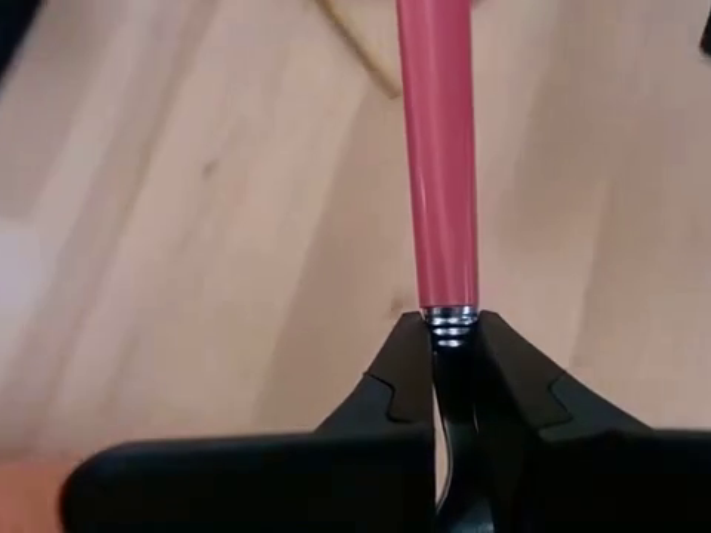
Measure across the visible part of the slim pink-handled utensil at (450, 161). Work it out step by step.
True span ≈ 1.3 cm
Edges: (409, 163), (474, 161)
Span in the image = √((474 - 409)² + (163 - 161)²) = 65 px
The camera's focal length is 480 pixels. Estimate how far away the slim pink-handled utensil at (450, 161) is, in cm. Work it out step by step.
Distance from the camera = focal length · true span / span in the image = 480 · 1.3 / 65 = 9.6 cm
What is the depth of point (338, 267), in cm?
24.2
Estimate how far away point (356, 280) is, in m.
0.241
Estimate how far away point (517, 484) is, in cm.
6.6
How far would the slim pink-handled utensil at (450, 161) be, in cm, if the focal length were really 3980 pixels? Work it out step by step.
Distance from the camera = focal length · true span / span in the image = 3980 · 1.3 / 65 = 79.6 cm
